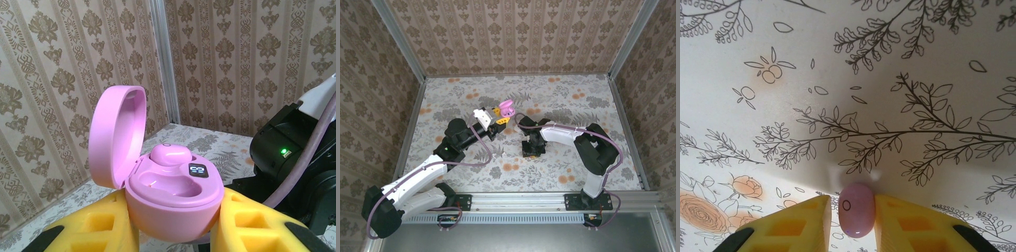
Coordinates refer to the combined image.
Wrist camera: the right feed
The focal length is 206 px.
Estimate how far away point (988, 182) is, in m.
0.079
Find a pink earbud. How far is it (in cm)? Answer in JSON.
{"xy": [857, 211], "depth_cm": 8.5}
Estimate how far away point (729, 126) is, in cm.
9.2
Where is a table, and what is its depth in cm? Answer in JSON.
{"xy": [916, 63], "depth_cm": 6.3}
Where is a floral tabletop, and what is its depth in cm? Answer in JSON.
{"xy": [900, 79], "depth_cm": 6.6}
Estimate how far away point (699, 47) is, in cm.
7.5
